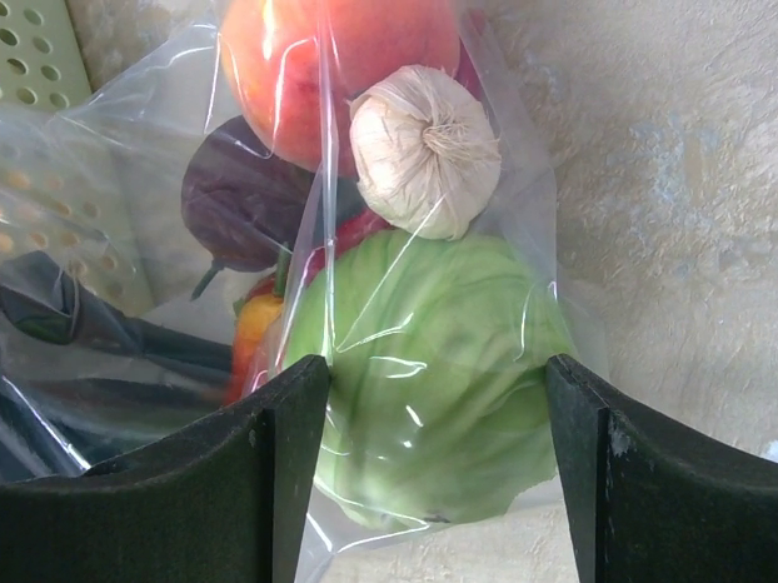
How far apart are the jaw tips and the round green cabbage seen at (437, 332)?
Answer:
~1.4 centimeters
